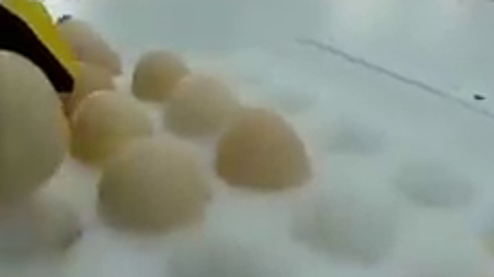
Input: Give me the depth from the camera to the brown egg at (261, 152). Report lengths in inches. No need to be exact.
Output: 8 inches.
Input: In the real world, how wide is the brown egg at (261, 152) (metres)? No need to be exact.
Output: It measures about 0.04 metres.
